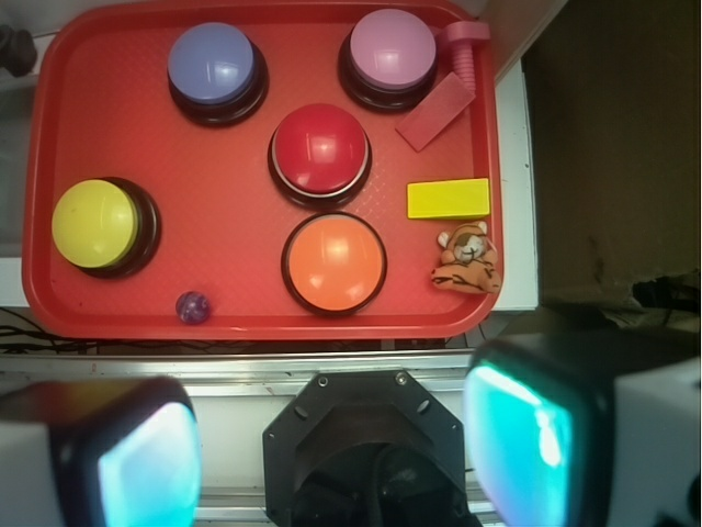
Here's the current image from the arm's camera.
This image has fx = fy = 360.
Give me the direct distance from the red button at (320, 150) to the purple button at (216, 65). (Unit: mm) 112 mm.
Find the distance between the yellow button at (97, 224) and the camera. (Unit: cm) 27.4 cm.
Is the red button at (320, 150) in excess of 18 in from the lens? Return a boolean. False
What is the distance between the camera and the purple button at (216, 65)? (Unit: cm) 28.7 cm.
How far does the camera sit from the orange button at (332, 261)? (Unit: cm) 28.3 cm.
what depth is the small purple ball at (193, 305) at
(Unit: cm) 28.8 cm.
